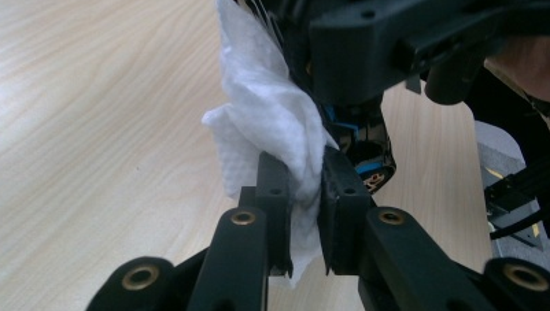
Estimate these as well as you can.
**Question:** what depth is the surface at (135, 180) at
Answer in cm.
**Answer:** 19.9 centimeters

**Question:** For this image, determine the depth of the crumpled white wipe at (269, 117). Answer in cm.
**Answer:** 9.0 centimeters

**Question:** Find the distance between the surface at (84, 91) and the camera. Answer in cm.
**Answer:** 22.9 centimeters

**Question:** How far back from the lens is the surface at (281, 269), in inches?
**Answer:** 3.2 inches

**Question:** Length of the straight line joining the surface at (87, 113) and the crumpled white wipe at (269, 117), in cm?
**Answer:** 19.0 centimeters

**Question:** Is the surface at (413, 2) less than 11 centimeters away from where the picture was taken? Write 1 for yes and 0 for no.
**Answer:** 1

